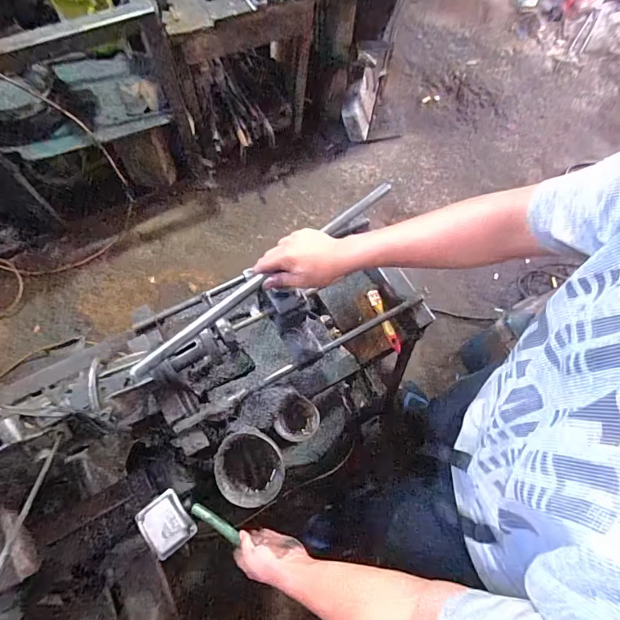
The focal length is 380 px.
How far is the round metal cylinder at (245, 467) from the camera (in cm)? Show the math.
Endpoints: (249, 426), (249, 509)
Real size ≈ 14.9 cm
Apparent size = 509 - 426 = 83 px
Distance = focal length × real size / apparent size = 380 × 14.9 / 83 = 68.2 cm
